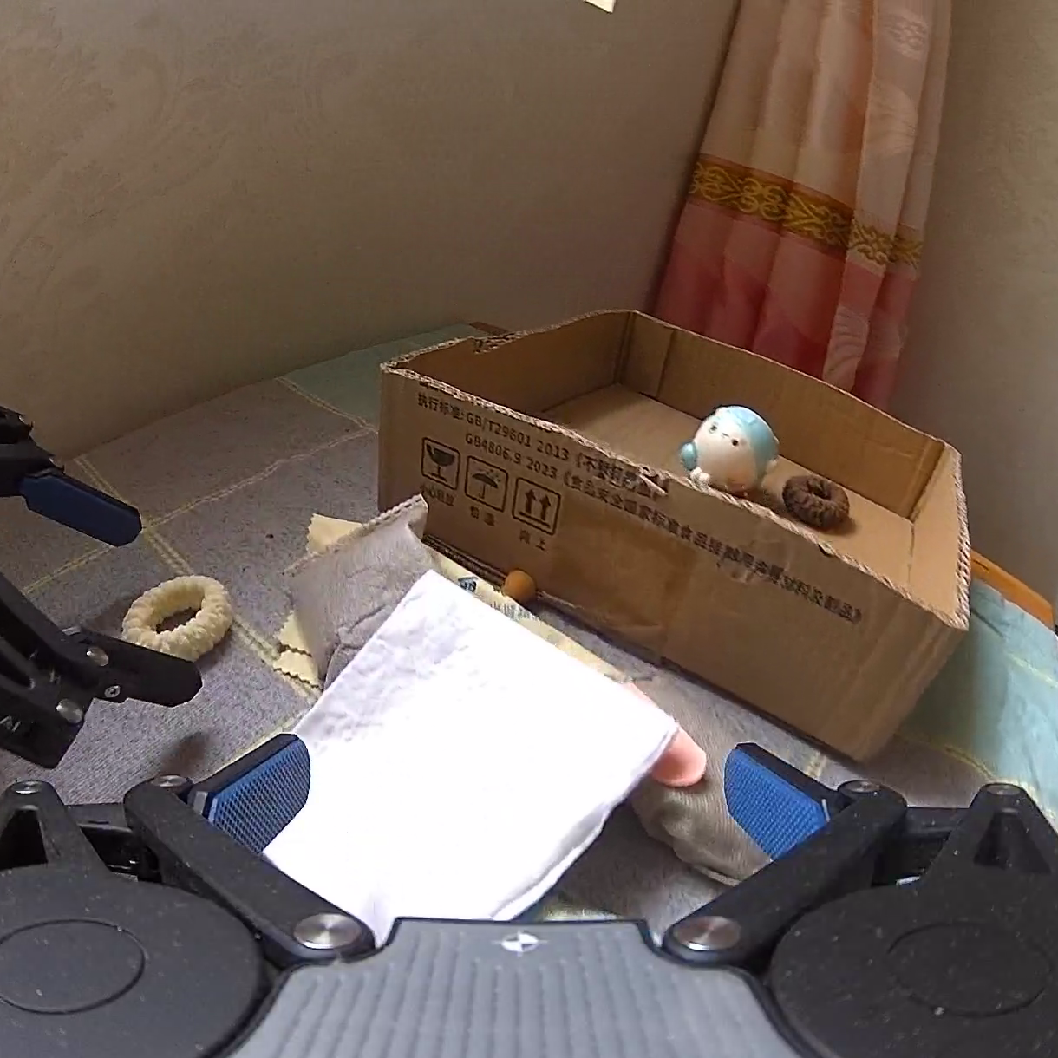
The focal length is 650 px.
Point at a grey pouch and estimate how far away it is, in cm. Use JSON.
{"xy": [346, 589], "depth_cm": 22.4}
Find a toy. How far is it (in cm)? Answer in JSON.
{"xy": [731, 452], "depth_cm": 32.1}
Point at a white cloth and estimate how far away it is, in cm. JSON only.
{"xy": [471, 757], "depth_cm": 17.9}
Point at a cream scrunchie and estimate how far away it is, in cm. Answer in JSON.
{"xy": [192, 640], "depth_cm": 21.5}
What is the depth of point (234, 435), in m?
0.35
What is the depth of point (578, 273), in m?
0.67
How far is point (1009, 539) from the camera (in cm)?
96.2
